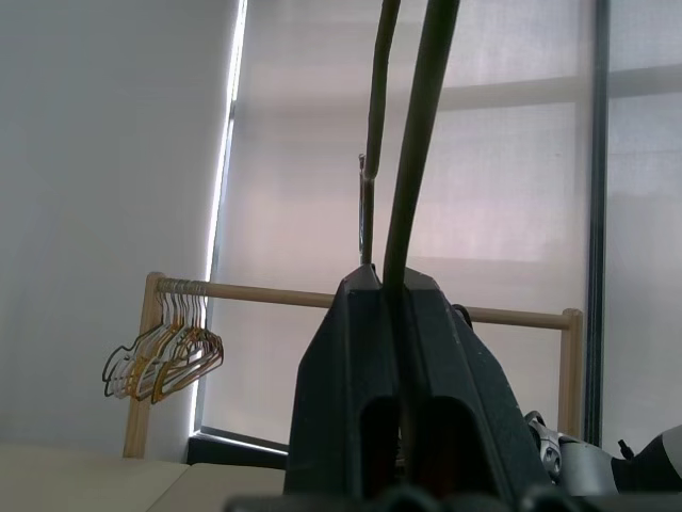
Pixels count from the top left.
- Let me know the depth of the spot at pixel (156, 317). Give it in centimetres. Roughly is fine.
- 80 centimetres.
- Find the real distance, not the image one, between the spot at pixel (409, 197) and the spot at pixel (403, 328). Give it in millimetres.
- 23 millimetres.
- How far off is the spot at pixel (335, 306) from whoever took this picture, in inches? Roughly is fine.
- 3 inches.
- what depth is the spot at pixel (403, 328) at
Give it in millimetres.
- 71 millimetres.
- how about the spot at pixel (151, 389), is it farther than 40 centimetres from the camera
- Yes.
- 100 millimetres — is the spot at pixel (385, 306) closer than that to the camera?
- Yes.
